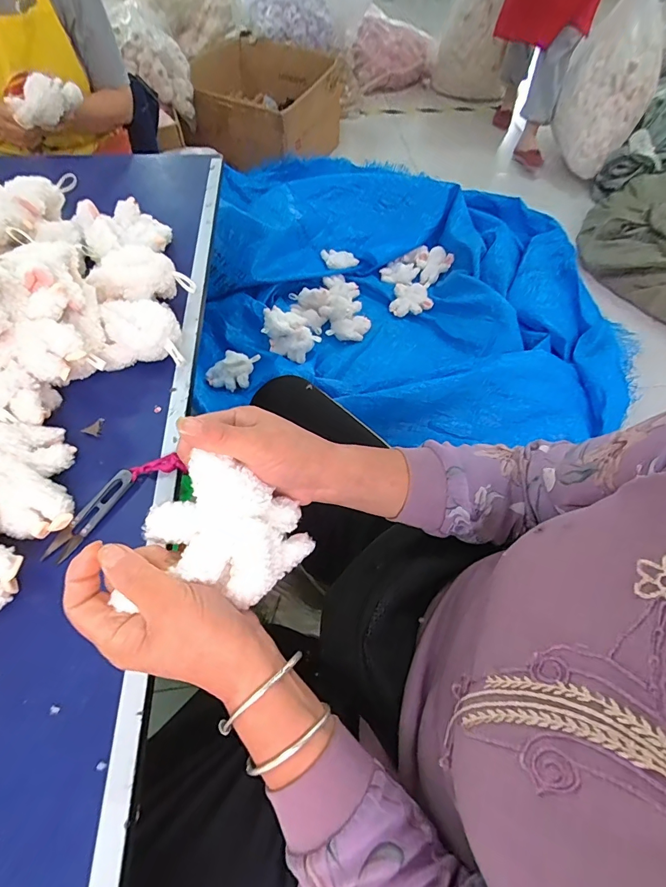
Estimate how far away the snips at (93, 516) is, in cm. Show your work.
Opposite edges: (129, 470), (43, 560)
Actual size ≈ 12.1 cm
Size in pixels = √((129 − 43)² + (560 − 470)²) = 124 px
Focal length ≈ 410 px
Depth = focal length × actual size ÷ size in pixels = 410 × 12.1 ÷ 124 = 40.0 cm
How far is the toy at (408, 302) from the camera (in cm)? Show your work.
Opposite edges: (389, 304), (433, 304)
Actual size ≈ 14.2 cm
Size in pixels = 433 − 389 = 44 px
Depth = focal length × actual size ÷ size in pixels = 410 × 14.2 ÷ 44 = 132.3 cm
